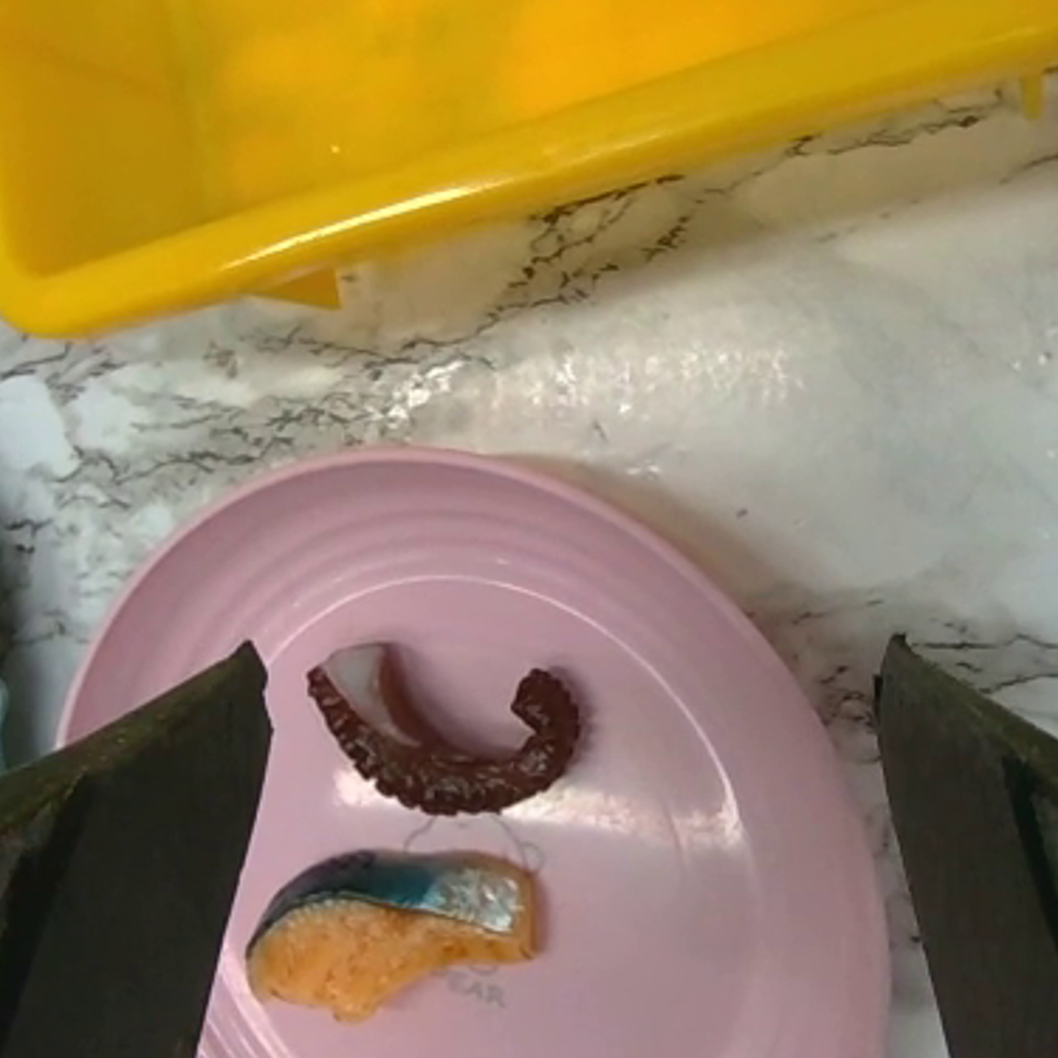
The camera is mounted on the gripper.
> With an aperture of 0.8 inches, is the gripper wide enough for the food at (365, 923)?
[A] No
[B] Yes
A
> For the food to end up horizontally centred in the image, which way sideways does it need to move?
[A] right
[B] left
A
> Which direction, right or left, gets the food over to the pink plate at (684, 1050)?
[A] left
[B] right
B
